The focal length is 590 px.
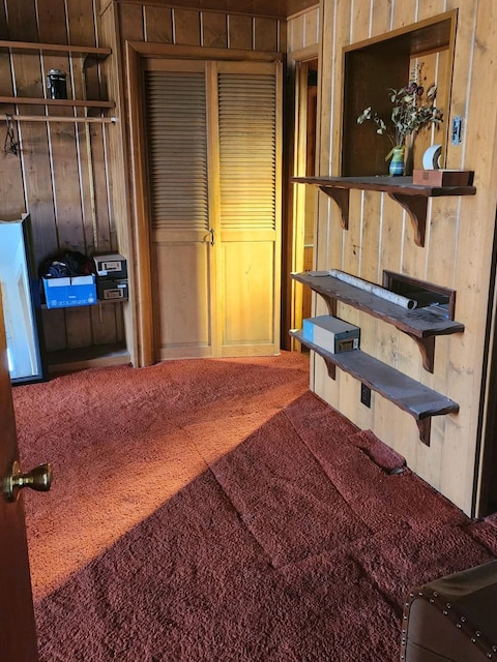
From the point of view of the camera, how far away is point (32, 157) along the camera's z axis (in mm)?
3917

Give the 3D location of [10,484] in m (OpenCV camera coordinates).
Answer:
(-0.40, 0.26, 1.01)

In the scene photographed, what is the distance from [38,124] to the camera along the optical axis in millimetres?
3882

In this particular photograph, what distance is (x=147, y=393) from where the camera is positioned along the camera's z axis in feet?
12.1

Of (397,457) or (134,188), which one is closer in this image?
(397,457)

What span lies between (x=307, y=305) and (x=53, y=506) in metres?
2.74

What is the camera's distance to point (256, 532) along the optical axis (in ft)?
7.66

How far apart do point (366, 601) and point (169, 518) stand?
33.5 inches

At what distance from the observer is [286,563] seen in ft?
7.08

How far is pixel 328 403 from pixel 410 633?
219 centimetres

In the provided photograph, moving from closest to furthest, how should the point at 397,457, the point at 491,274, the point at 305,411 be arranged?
the point at 491,274 → the point at 397,457 → the point at 305,411

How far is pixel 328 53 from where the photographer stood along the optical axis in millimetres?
2969

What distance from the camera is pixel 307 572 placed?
6.92ft

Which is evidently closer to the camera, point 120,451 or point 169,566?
point 169,566

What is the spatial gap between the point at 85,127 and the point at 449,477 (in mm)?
3180

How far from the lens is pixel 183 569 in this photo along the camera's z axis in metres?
2.14

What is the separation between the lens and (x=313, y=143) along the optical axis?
4.80 m

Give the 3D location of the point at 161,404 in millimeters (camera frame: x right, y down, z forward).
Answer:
(-515, 433, 3516)

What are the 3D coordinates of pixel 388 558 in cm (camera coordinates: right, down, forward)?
(51, 82, 216)

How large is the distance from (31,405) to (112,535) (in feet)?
4.67

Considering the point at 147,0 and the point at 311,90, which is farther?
the point at 311,90

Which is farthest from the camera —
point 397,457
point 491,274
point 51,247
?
point 51,247

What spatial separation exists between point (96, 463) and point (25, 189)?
6.82ft
